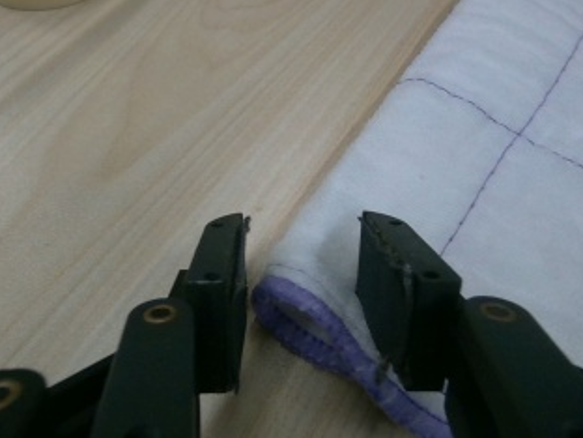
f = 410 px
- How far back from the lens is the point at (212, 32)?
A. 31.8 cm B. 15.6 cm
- B. 15.6 cm
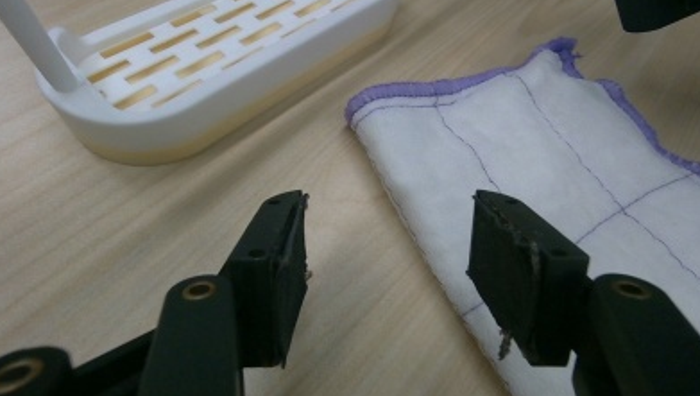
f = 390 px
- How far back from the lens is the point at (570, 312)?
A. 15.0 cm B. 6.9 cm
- B. 6.9 cm
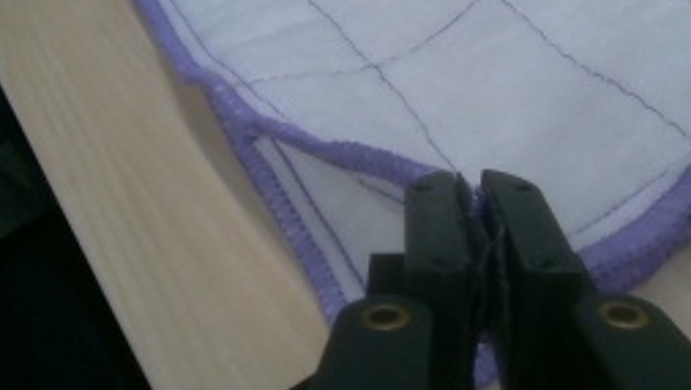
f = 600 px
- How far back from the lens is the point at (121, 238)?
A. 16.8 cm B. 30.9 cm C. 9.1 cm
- A. 16.8 cm
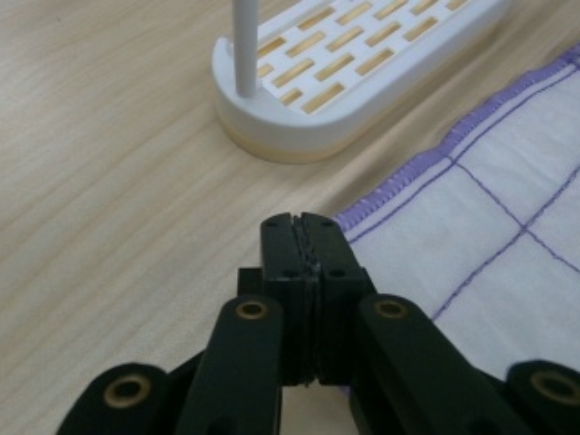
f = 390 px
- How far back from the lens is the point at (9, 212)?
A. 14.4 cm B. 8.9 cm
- A. 14.4 cm
